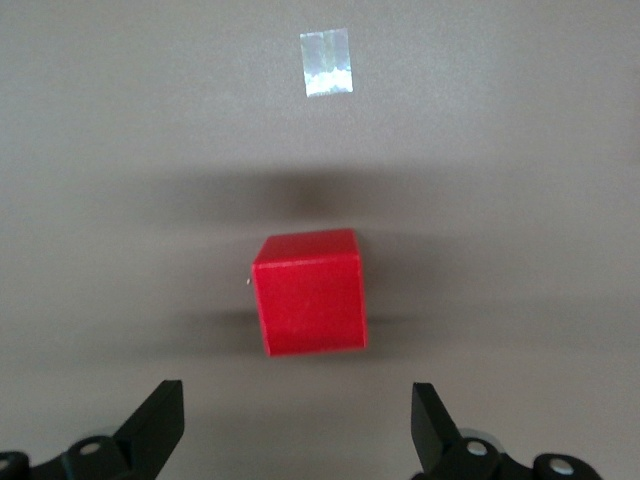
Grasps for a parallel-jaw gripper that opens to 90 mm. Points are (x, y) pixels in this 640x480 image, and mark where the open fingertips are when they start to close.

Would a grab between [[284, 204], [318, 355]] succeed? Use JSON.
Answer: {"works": true}

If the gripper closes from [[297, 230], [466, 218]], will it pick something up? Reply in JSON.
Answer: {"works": false, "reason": "finger_hits_object"}

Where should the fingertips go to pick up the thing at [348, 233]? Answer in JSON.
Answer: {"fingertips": [[246, 290], [381, 277]]}

